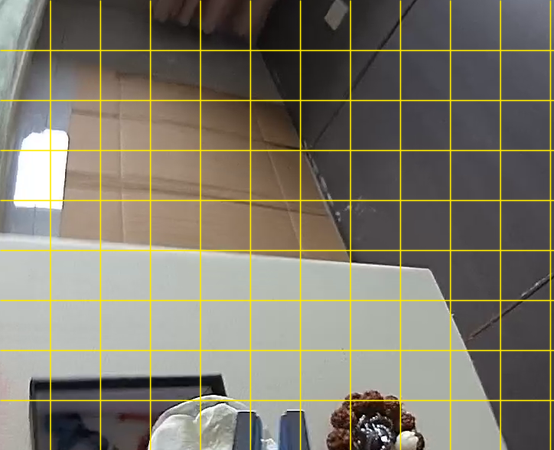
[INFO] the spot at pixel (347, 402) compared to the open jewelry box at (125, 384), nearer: The open jewelry box at (125, 384)
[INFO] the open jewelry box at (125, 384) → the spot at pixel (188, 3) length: 155 centimeters
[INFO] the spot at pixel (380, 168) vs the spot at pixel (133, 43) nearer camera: The spot at pixel (380, 168)
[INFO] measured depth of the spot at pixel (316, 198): 128 centimeters
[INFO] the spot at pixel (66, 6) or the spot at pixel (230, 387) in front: The spot at pixel (230, 387)
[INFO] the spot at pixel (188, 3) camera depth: 149 centimeters
